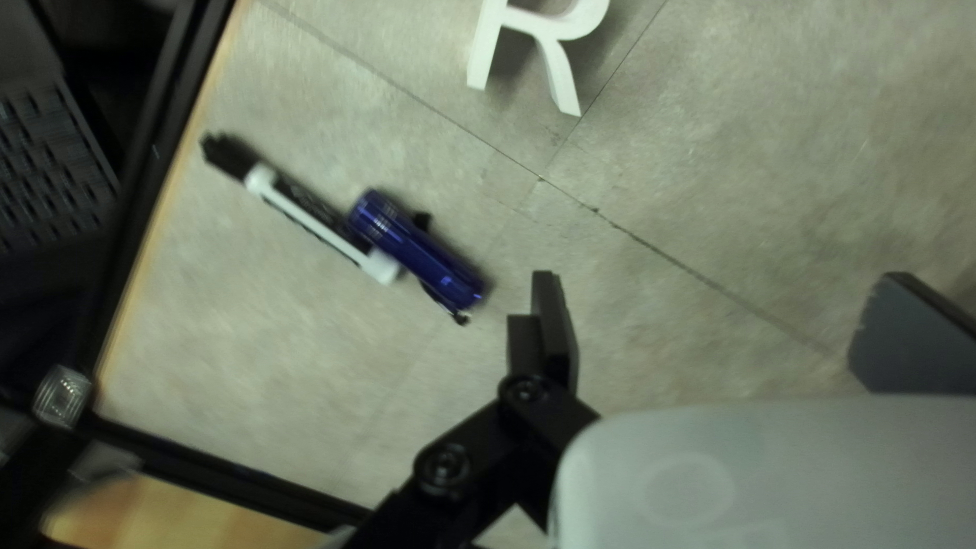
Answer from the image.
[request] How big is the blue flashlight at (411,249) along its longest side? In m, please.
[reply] It comes to about 0.088 m.
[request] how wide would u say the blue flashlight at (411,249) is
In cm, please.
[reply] Just about 2.2 cm.
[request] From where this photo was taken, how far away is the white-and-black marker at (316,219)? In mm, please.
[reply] About 301 mm from the camera.
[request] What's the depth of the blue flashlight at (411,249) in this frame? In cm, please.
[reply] 30.3 cm, roughly.
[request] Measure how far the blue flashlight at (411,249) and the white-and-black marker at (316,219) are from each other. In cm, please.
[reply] Straight line: 5.5 cm.
